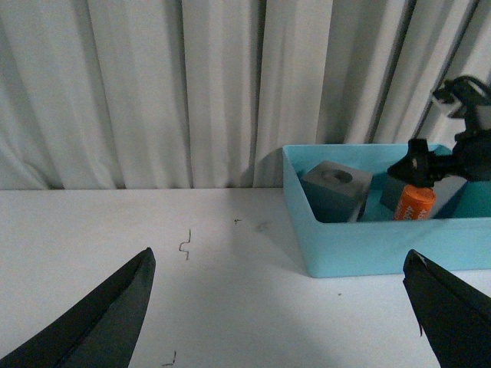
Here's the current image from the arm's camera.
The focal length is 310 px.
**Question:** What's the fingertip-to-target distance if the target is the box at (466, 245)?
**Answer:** roughly 42.7cm

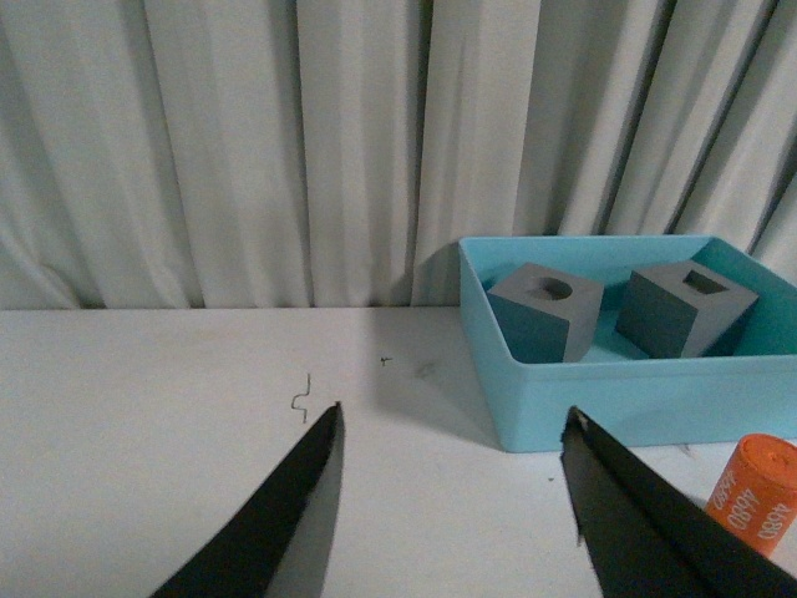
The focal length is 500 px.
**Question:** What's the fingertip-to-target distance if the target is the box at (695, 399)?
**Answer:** roughly 38.6cm

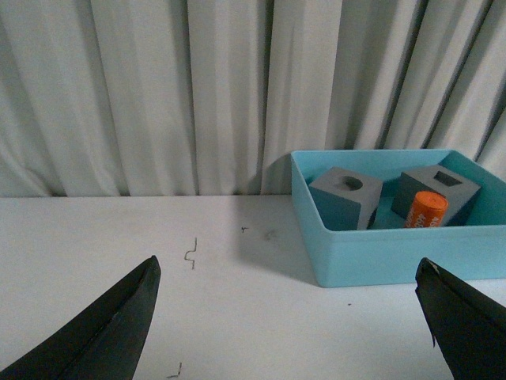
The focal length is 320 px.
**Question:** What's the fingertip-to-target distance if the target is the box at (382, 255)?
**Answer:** roughly 33.7cm

